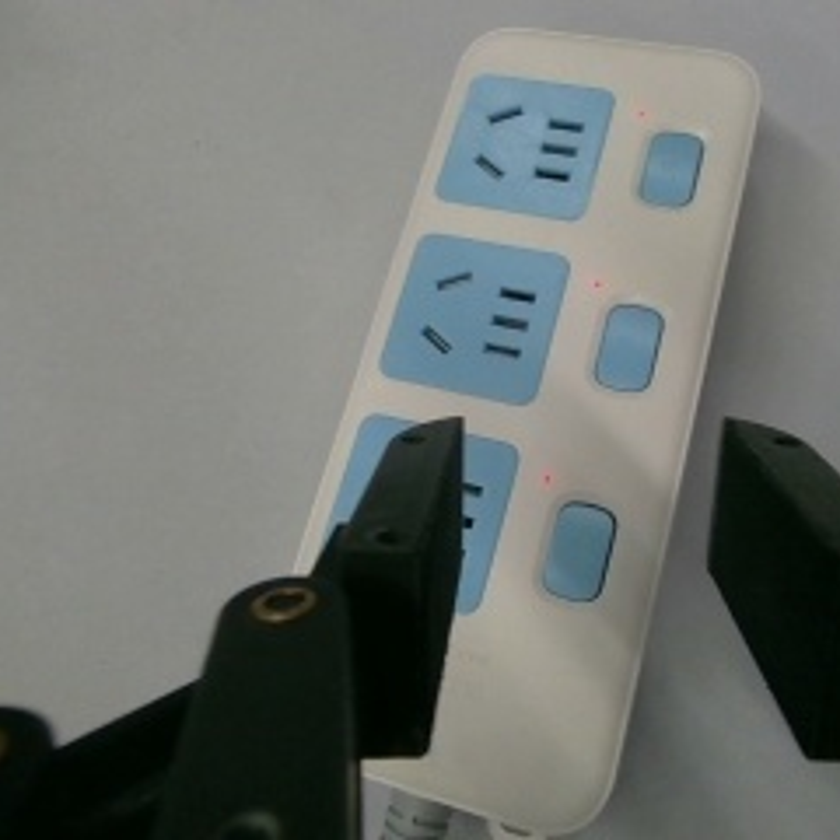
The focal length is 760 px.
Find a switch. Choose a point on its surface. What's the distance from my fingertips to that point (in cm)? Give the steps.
Where the fingertips would meet: pixel (573, 464), depth ≈ 11.2 cm
Switch: pixel (582, 533), depth ≈ 14.5 cm
Forward = object depth − fingertip depth = 14.5 − 11.2 = 3.3 cm
Right of the fingertips ≈ 0.4 cm
Down from the fingertips ≈ 1.5 cm
Distance = √(forward² + right² + down²) = √(3.3² + 0.4² + 1.5²) = 3.6 cm
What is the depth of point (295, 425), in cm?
19.3
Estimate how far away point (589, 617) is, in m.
0.141
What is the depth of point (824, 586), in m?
0.072
